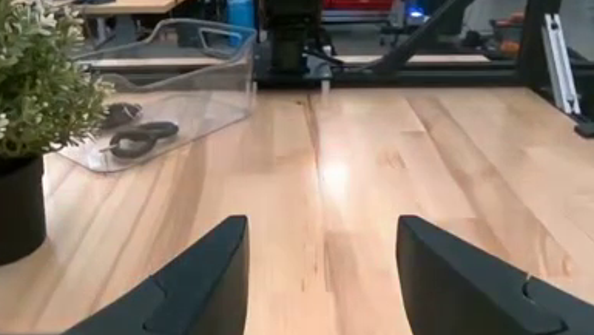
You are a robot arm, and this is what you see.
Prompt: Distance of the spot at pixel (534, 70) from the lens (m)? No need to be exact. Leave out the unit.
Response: 0.76

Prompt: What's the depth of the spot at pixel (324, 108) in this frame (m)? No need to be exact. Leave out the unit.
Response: 0.69

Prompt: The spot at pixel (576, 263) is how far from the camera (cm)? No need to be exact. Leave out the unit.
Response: 39

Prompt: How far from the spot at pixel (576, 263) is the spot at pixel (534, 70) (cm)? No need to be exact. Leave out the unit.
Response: 46

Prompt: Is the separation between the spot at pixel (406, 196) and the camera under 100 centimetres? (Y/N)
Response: Y

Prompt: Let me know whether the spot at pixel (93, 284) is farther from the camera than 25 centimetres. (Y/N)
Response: Y

